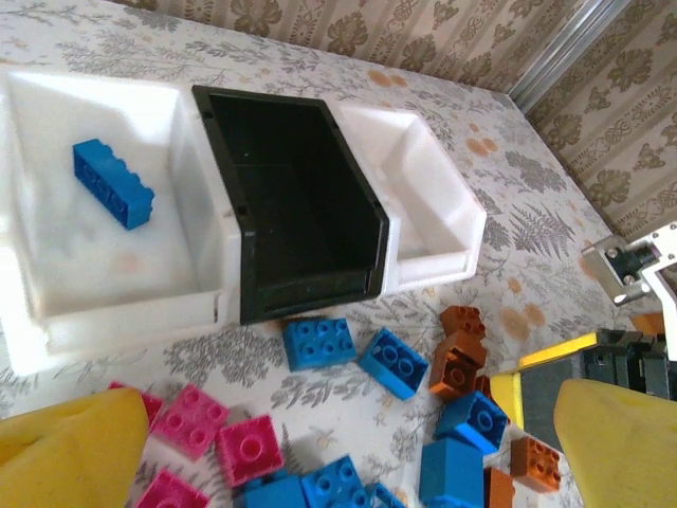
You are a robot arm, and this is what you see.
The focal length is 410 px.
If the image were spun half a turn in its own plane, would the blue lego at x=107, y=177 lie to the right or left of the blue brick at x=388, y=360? right
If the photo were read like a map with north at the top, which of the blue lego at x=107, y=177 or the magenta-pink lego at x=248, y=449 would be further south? the magenta-pink lego
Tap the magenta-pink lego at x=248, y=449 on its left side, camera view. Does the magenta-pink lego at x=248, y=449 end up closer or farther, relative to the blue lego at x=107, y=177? farther
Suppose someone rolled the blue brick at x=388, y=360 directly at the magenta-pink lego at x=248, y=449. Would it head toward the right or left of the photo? left
